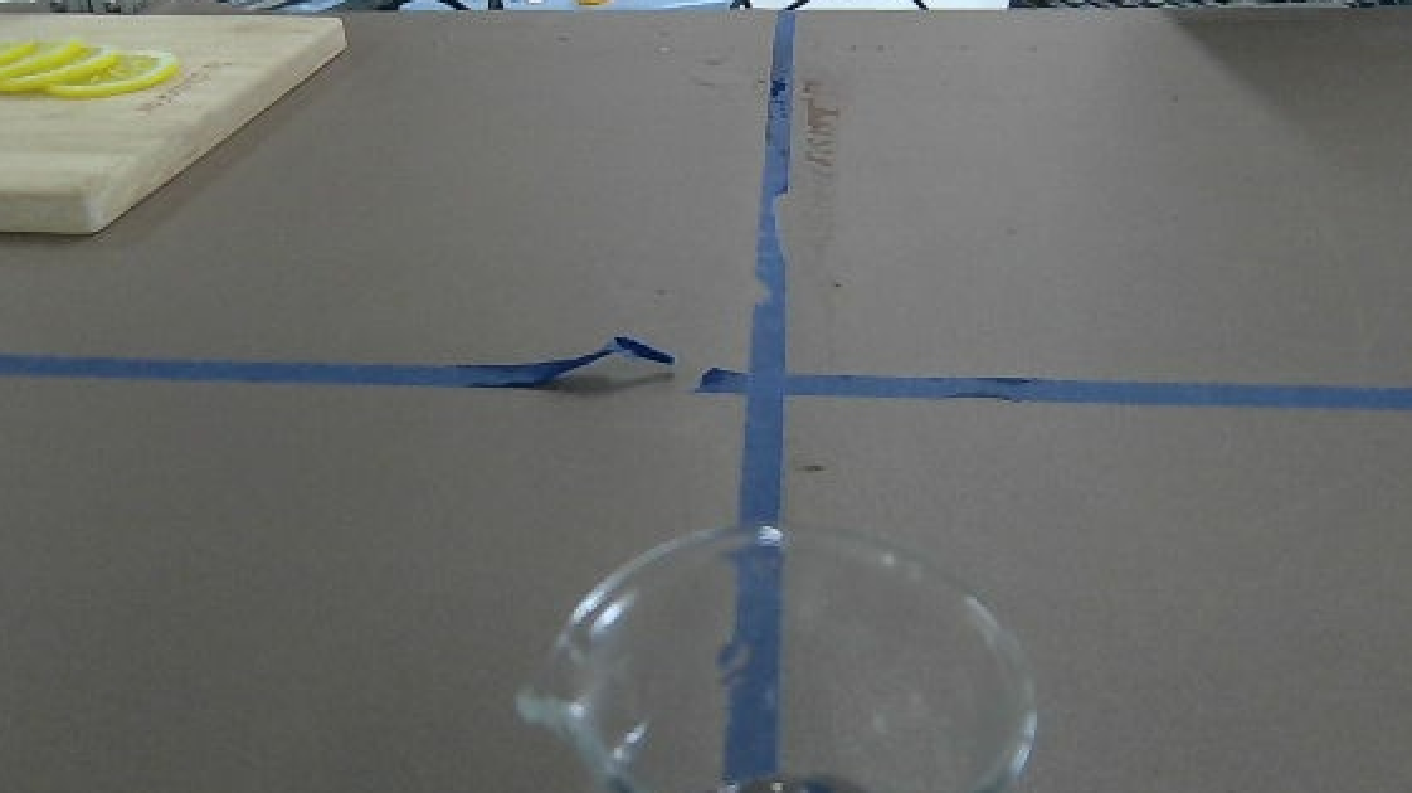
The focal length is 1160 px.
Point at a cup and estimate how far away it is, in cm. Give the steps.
Pixel: (781, 691)
Edges: (519, 698), (1033, 698)
Size in pixels = 1033 − 519 = 514 px
Real size ≈ 9.2 cm
Distance from the camera = focal length × real size / size in pixels = 1160 × 9.2 / 514 = 20.8 cm
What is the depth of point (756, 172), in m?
0.452
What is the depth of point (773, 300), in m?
0.357
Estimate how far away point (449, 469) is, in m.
0.283
